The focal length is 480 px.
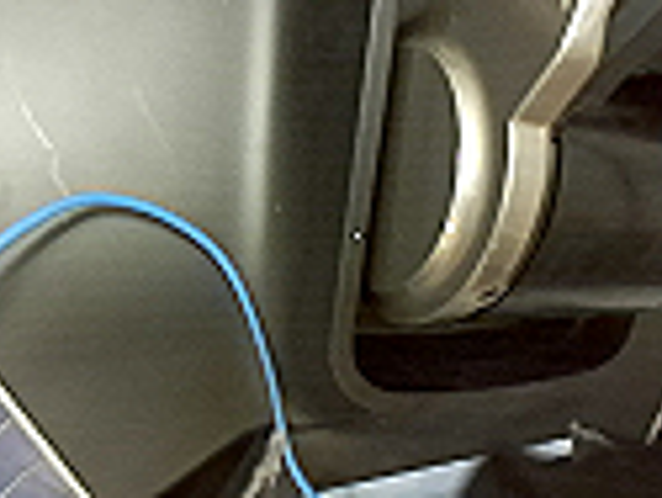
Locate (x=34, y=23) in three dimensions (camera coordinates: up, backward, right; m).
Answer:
(0.079, -0.171, -0.104)

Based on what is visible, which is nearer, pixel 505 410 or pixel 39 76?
pixel 39 76

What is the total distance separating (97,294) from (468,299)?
0.450ft

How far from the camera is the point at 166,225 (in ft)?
0.623

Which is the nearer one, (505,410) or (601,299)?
(601,299)

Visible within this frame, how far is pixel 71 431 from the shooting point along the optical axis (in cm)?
18.0

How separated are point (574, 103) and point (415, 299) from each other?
8.3 centimetres

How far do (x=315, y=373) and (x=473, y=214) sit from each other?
10.4 cm

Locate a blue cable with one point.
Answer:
[219,256]

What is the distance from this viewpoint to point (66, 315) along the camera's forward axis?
0.177 meters

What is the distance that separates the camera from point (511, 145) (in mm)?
144

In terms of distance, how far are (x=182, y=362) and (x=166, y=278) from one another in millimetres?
36

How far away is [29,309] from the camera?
0.172 metres

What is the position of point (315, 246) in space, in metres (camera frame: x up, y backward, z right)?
(0.001, -0.199, -0.006)

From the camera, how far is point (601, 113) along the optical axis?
15.8 centimetres

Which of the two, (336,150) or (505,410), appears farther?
(505,410)

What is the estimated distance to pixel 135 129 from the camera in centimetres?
18.6

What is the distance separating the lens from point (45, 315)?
0.573 ft
